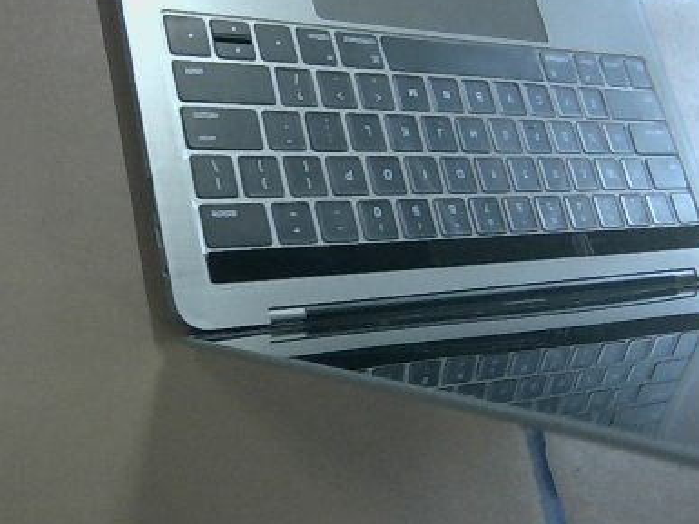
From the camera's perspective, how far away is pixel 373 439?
0.306 m

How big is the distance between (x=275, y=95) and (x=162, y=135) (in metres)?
0.053

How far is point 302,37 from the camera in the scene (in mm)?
340

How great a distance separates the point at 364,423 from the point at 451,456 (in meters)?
0.040

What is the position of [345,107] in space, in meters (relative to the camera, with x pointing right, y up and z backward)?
(-0.002, 0.062, -0.341)

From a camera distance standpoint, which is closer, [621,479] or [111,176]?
[111,176]

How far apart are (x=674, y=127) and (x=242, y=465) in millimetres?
310

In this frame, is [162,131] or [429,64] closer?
[162,131]

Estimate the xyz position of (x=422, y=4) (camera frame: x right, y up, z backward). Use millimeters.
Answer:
(32, 116, -386)

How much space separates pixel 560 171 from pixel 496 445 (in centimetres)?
13.5

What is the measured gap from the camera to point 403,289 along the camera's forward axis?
0.327 metres

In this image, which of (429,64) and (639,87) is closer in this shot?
(429,64)

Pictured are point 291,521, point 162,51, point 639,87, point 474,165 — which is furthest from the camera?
point 639,87

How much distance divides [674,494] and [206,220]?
242mm

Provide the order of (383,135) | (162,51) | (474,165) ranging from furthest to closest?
(474,165), (383,135), (162,51)

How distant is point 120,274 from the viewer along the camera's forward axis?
0.889 feet

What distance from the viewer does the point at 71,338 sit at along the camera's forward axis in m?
0.255

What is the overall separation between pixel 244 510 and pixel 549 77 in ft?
0.853

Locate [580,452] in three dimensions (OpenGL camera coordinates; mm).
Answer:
(95, -79, -361)

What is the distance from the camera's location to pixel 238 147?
0.305m

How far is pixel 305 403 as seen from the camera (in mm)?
294

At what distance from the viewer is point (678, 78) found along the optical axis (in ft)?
1.627

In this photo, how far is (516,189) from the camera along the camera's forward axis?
0.380m
